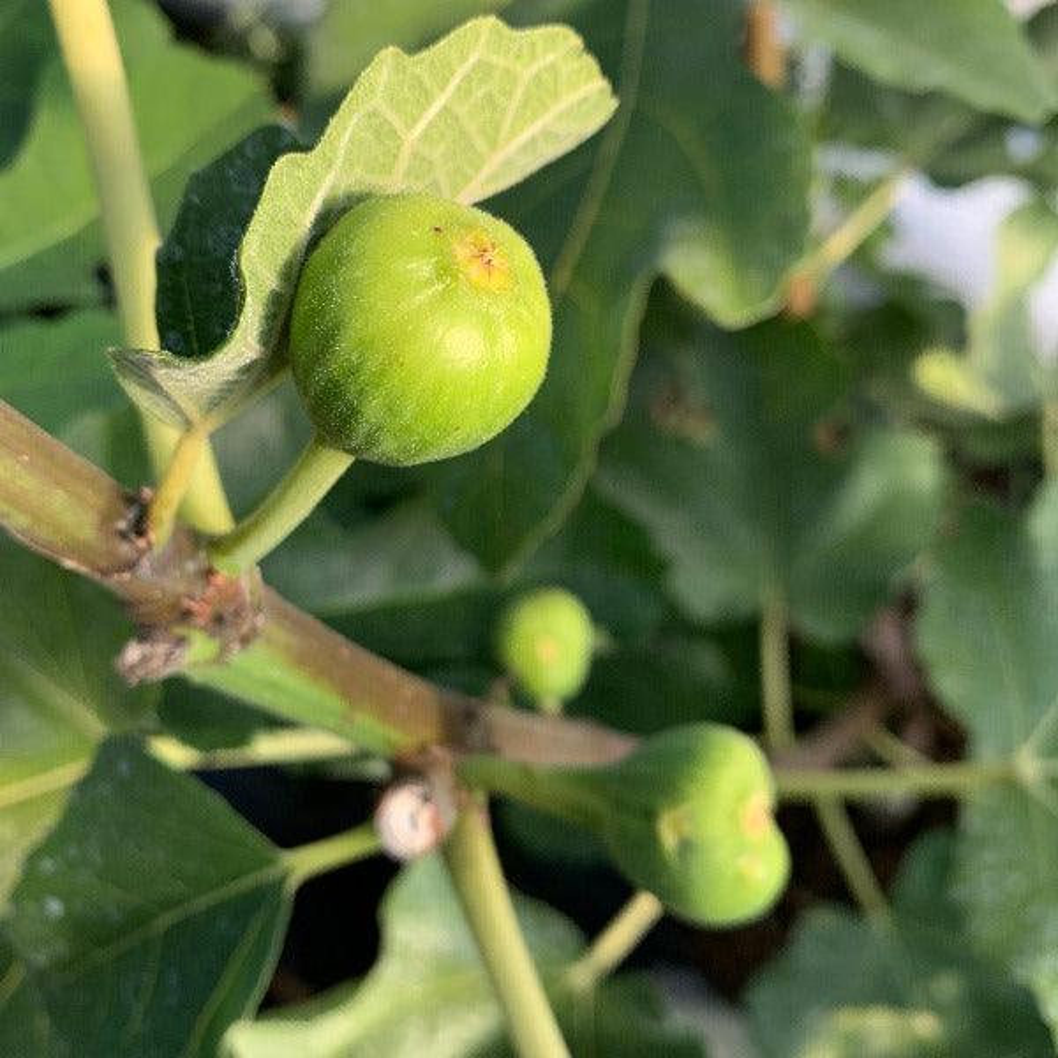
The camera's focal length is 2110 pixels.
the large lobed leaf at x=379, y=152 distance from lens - 20 cm.
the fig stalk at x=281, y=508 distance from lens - 22 cm.
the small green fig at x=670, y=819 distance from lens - 27 cm.
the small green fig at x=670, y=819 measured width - 2 cm.
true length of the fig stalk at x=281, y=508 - 2 cm.
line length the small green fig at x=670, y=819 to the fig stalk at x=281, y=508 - 8 cm.
